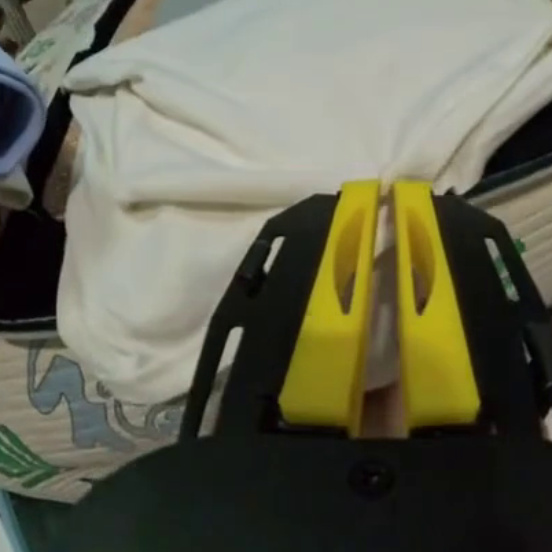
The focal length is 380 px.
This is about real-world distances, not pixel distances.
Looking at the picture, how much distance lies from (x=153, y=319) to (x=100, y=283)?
0.207 ft

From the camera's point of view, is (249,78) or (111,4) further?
(111,4)

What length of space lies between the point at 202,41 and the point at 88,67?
0.193 metres

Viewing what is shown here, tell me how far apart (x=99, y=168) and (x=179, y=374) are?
0.223 meters

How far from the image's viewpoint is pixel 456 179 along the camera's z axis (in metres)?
0.272

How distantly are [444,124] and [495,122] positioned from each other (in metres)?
0.047

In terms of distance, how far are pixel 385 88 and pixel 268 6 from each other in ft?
0.886

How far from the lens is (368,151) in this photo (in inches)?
11.30

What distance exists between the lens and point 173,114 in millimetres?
376

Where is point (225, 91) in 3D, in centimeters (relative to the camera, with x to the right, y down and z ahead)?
(-5.9, -18.5, 37.1)

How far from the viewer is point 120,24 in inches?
30.71

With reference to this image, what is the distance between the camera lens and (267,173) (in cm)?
28.8

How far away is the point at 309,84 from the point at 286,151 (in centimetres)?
9.5

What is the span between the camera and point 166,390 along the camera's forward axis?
29.9 cm

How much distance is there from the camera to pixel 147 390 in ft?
0.993

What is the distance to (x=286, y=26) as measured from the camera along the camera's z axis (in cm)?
41.0

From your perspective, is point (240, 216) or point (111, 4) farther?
point (111, 4)

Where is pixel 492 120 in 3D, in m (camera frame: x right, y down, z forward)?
(0.177, -0.126, 0.265)

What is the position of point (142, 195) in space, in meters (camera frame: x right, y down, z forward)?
(-0.116, -0.062, 0.321)

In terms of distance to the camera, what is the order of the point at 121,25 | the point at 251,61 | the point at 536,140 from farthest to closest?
the point at 121,25, the point at 251,61, the point at 536,140

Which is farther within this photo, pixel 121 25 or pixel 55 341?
pixel 121 25

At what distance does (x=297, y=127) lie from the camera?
32.1 centimetres

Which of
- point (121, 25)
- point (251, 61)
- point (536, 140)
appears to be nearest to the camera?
point (536, 140)
